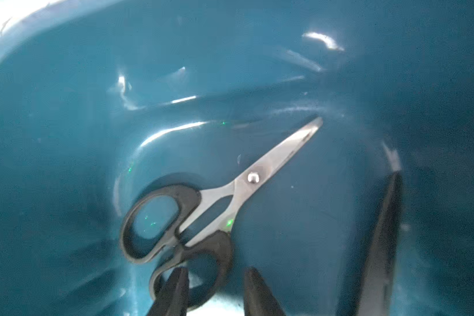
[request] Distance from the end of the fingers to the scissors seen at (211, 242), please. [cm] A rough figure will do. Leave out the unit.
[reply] 2
